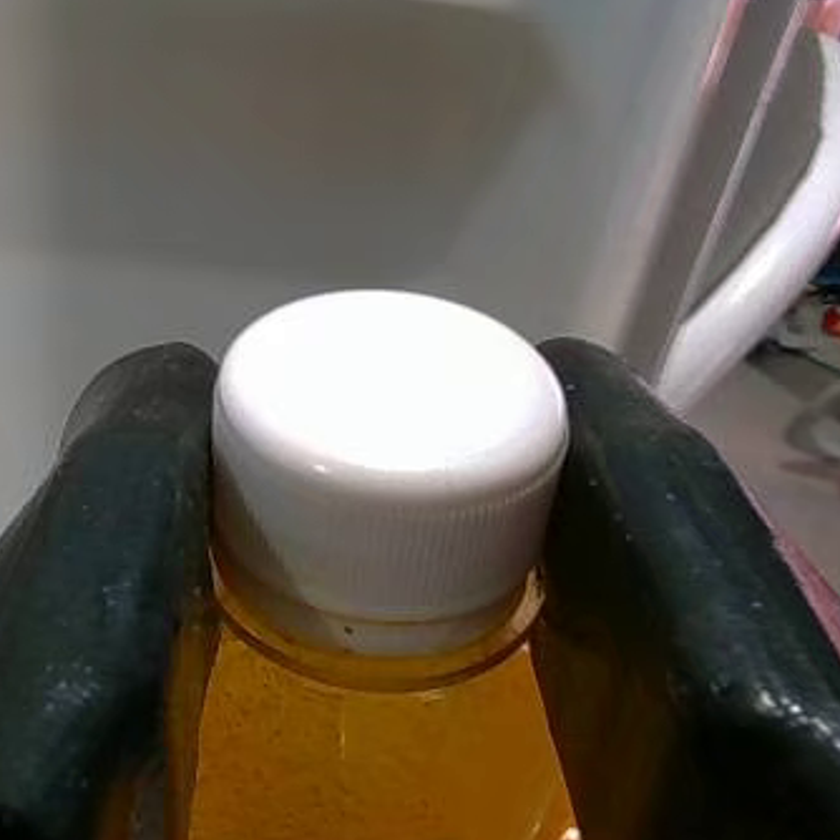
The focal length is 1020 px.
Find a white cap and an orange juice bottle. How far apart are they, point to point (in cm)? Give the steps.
White cap: pixel (388, 421), depth ≈ 7.5 cm
Orange juice bottle: pixel (381, 803), depth ≈ 8.8 cm
Offset across the image ≈ 3.4 cm
Depth offset = 8.8 − 7.5 = 1.3 cm
Distance = √(offset across the image² + depth offset²) = √(3.4² + 1.3²) = 3.6 cm
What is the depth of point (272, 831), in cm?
9.2
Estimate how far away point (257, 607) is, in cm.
7.8
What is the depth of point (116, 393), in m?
0.080
